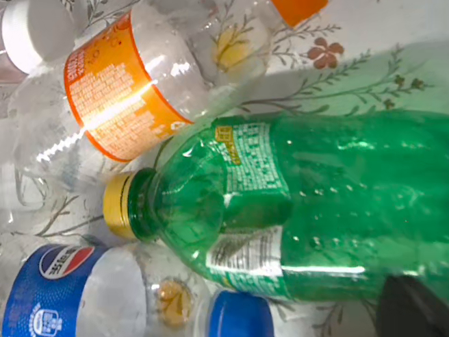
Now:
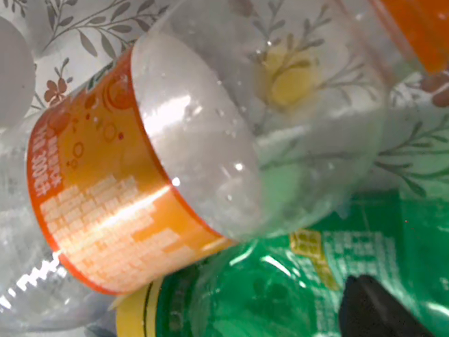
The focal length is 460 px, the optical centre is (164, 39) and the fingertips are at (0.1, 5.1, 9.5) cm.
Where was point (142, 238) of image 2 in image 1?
[132, 117]
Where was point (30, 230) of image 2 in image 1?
[61, 114]
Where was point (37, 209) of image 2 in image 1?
[68, 89]
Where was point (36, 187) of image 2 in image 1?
[68, 77]
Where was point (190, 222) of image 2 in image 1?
[163, 107]
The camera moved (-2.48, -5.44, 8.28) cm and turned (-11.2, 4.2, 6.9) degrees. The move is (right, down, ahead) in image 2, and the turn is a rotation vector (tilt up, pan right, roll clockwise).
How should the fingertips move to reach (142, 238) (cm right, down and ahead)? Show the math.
Match in image 1: (132, 117)
Lens distortion: small
Without the rotation = (132, 117) rotated by (11.2, -4.2, -6.9) degrees = (103, 32)
Parallax in y = 32 − 238 = -206 px
Pixels from centre = 32 − 39 = -7 px
Depth = (focal length × move down − pixels from centre × move ahead) ÷ parallax = (460 × (-5.44) − (-7) × 8.28) ÷ (-206) = (-2502.4 − (-57.96)) ÷ (-206) = -2444.44 ÷ (-206) = 11.9 cm
Right of the camera ≈ -0.6 cm
Down from the camera ≈ 4.8 cm
From the fingertips = (right, down, depth) − fingertips = (-0.6, 4.8, 11.9) − (0.1, 5.1, 9.5) = (-0.7, -0.3, 2.4) cm
Between the fingers? no
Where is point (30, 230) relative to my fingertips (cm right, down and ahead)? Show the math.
Match in image 1: (61, 114)
Lens distortion: small
Without the rotation = (61, 114) rotated by (11.2, -4.2, -6.9) degrees = (31, 38)
Parallax in y = 38 − 230 = -192 px
Pixels from centre = 38 − 39 = -1 px
Depth = (focal length × move down − pixels from centre × move ahead) ÷ parallax = (460 × (-5.44) − (-1) × 8.28) ÷ (-192) = (-2502.4 − (-8.28)) ÷ (-192) = -2494.12 ÷ (-192) = 13.0 cm
Right of the camera ≈ -3.8 cm
Down from the camera ≈ 5.0 cm
From the fingertips = (right, down, depth) − fingertips = (-3.8, 5.0, 13.0) − (0.1, 5.1, 9.5) = (-3.9, -0.1, 3.5) cm
Between the fingers? no
